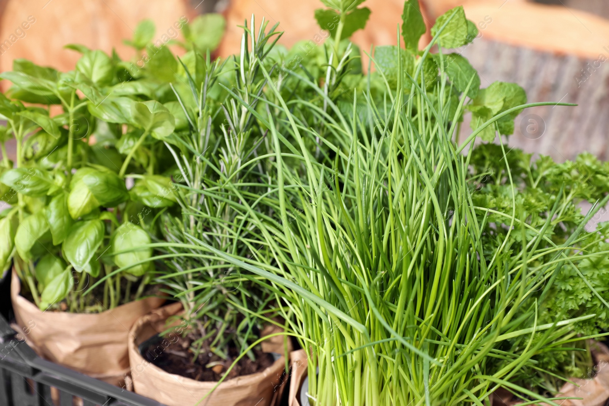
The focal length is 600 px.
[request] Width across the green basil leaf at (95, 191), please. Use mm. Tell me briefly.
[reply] The real-world width of the green basil leaf at (95, 191) is close to 31 millimeters.
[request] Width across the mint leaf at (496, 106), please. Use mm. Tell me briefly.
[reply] The real-world width of the mint leaf at (496, 106) is close to 36 millimeters.
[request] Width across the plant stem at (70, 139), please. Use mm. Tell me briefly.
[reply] The real-world width of the plant stem at (70, 139) is close to 5 millimeters.
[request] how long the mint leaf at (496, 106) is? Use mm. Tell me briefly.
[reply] The longest measurement of the mint leaf at (496, 106) is around 51 millimeters.
